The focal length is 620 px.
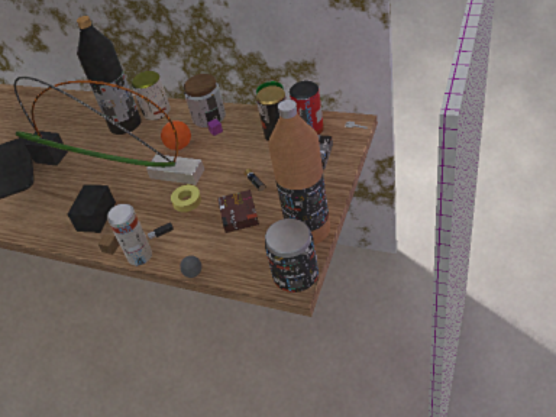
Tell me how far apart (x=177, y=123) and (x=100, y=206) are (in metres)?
0.276

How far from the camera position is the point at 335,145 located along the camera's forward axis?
4.601ft

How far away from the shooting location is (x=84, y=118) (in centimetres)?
162.8

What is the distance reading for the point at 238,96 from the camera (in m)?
1.704

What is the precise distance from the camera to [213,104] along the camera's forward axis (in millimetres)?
1472

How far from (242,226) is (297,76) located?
51.4 cm

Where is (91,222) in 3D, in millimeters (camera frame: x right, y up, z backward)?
(-399, -29, -1296)

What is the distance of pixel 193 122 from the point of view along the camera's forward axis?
1.528m

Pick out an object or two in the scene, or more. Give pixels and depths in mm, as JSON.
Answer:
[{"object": "can", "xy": [309, 103], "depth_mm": 1356}, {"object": "box", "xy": [238, 212], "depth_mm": 1267}]

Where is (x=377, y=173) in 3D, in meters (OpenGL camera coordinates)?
(0.276, 0.101, -1.752)

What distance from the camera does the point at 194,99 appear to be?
1452mm

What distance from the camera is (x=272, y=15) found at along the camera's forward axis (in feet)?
4.827

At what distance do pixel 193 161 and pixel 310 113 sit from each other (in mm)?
285

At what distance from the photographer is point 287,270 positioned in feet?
3.574
